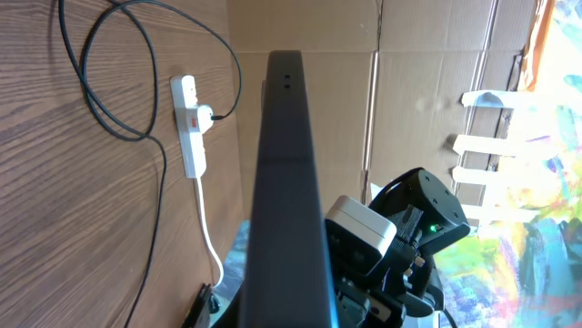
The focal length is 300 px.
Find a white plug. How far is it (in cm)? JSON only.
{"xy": [195, 121], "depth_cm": 55.8}
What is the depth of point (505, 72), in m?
0.856
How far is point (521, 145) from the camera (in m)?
0.929
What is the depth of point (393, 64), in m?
0.875
